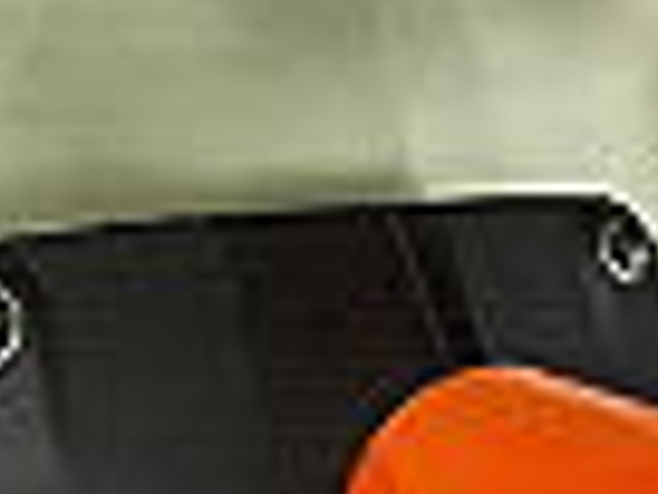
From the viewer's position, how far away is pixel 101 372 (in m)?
0.51

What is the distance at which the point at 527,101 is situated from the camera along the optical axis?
1186 millimetres

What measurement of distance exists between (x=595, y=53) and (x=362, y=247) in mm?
732

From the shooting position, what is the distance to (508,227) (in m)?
0.71

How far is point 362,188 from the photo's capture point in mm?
1012

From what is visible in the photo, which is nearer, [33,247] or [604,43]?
[33,247]

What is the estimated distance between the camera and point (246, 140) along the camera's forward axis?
37.20 inches

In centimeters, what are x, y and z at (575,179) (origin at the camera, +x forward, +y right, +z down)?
(120.3, 32.0, -8.8)

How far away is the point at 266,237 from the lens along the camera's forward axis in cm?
65.2

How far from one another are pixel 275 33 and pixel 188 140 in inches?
6.94

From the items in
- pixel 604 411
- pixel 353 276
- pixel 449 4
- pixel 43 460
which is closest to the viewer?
pixel 604 411

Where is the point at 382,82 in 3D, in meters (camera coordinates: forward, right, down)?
(1.060, 0.060, -0.194)

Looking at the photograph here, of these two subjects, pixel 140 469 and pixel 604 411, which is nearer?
pixel 604 411

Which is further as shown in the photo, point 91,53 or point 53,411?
point 91,53

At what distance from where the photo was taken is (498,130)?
1147 millimetres

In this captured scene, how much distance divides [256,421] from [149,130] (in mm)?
436

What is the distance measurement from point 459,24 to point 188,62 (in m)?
0.39

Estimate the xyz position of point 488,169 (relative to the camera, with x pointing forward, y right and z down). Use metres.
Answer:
(1.122, 0.194, -0.095)

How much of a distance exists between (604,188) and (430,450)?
1137 mm

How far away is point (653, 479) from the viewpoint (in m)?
0.12

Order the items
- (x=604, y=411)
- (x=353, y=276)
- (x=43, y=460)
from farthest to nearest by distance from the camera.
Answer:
(x=353, y=276) > (x=43, y=460) > (x=604, y=411)

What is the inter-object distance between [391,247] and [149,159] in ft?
1.00

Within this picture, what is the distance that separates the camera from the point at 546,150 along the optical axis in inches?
46.66
